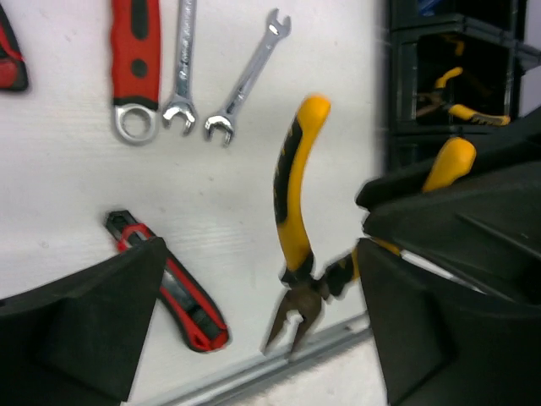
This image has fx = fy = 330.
How far from the tips of my gripper is the red-handled wrench seen at [135, 51]?
Around 180 millimetres
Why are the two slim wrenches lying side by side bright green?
They are silver, not green.
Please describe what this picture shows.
A gripper is positioned over a pale work surface holding hand tools, with dark bins to one side.
What is the remaining forward travel for the fingers to reach the pliers seen at [294, 186]?
Around 12 millimetres
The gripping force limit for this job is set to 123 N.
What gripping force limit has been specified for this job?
123 N
